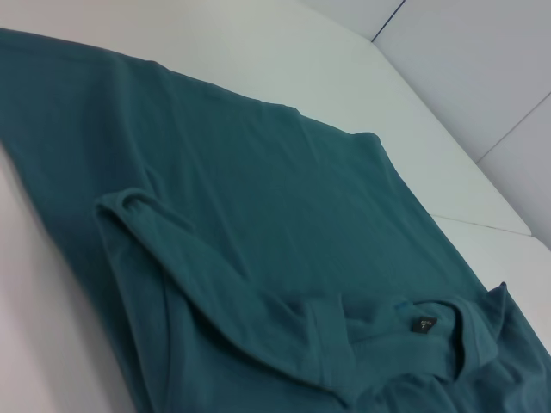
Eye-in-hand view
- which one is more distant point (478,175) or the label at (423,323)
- point (478,175)
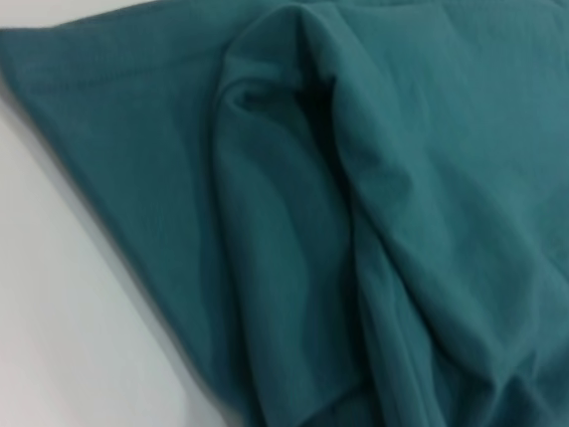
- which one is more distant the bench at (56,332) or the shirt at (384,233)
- the shirt
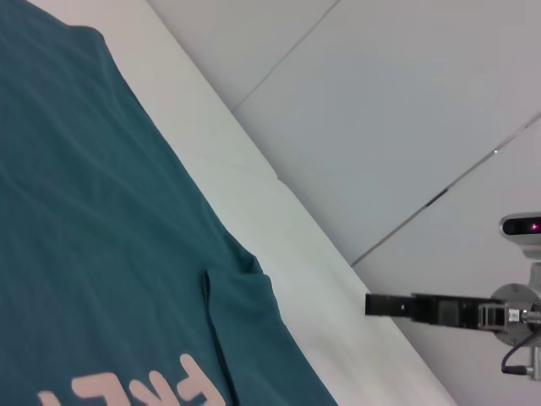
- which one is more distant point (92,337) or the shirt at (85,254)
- the shirt at (85,254)
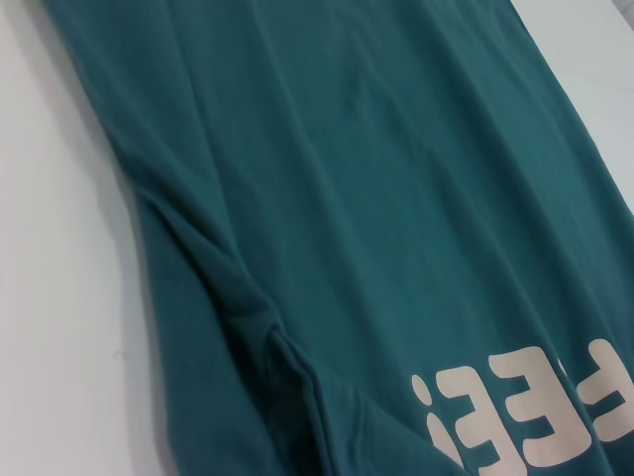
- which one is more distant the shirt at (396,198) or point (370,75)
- point (370,75)
